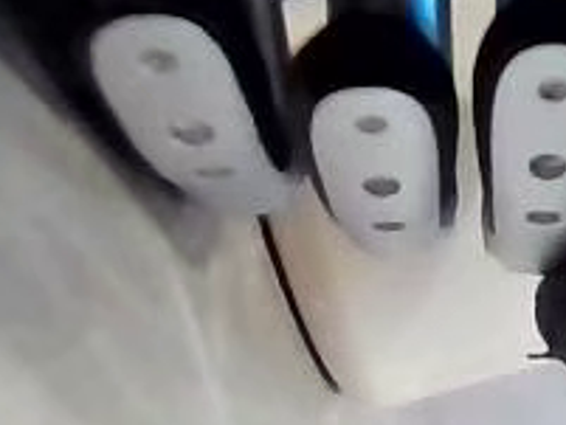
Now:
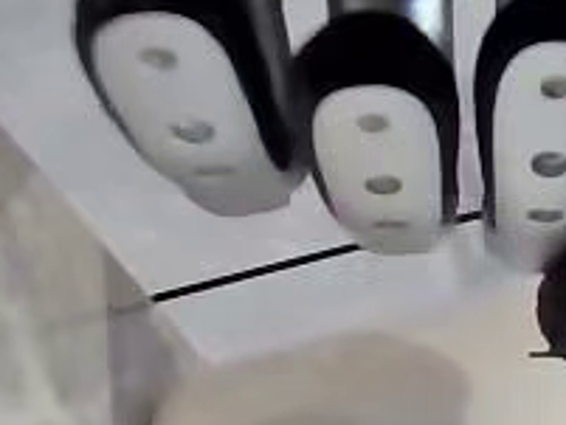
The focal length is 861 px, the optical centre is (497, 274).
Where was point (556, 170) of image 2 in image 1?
on the gripper
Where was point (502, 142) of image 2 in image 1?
on the gripper
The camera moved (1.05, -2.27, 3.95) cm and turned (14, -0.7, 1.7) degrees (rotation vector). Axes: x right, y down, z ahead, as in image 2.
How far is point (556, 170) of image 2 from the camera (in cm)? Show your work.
Same point in image 1: it moves with the camera, so can't triangulate
Depth by eye ≈ 10.3 cm
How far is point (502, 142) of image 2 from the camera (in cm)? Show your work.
Same point in image 1: it moves with the camera, so can't triangulate
Depth by eye ≈ 9.9 cm
